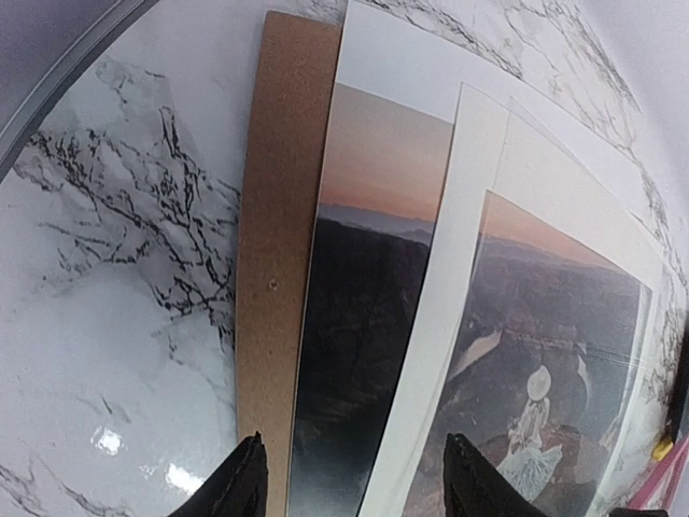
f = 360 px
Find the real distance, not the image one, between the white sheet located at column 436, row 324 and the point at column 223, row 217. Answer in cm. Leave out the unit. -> 10.2
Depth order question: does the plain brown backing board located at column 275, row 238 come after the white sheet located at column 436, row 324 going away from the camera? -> No.
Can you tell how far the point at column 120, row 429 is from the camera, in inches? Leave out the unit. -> 4.4
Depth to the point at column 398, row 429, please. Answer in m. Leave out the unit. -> 0.155
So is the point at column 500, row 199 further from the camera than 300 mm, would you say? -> No.
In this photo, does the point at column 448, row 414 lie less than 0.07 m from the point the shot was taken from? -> No.
